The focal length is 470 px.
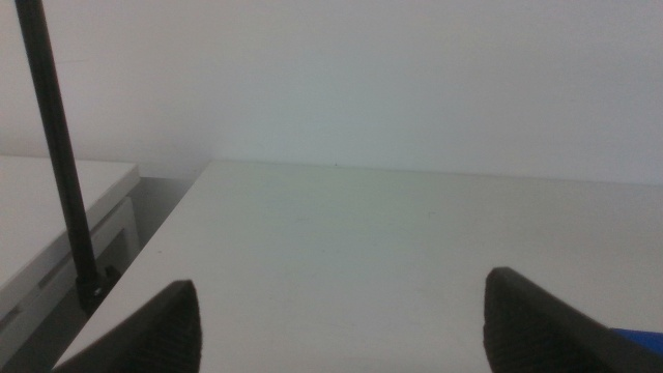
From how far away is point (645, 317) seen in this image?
39.3cm

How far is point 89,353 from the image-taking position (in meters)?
0.080

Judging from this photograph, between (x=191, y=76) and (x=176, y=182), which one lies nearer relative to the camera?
(x=191, y=76)

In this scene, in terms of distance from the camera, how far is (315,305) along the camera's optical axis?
399 millimetres

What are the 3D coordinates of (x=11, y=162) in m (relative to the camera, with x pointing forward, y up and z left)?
(0.660, 0.038, 0.456)

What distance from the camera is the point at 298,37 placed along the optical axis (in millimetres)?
589

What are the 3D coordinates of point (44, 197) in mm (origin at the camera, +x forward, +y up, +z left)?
(562, -10, 349)

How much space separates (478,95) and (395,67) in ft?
0.369

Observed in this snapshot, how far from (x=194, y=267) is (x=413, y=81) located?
0.352 meters

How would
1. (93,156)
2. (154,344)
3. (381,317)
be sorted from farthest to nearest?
(93,156)
(381,317)
(154,344)

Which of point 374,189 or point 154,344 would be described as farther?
point 374,189

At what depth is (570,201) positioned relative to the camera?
1.931 feet

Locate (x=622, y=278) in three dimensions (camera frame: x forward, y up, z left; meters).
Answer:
(0.444, -0.084, -0.269)

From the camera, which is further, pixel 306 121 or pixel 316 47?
pixel 306 121

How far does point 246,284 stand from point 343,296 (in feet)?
0.292

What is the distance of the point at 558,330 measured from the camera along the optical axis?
0.285 feet

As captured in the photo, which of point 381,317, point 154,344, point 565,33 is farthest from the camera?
point 565,33

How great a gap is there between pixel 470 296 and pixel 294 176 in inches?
12.09

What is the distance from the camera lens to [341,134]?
2.109 feet

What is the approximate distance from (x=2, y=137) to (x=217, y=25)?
37.4 cm

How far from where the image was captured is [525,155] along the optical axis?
2.077 feet

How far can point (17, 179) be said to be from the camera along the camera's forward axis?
607mm

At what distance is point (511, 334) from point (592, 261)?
1.391 ft
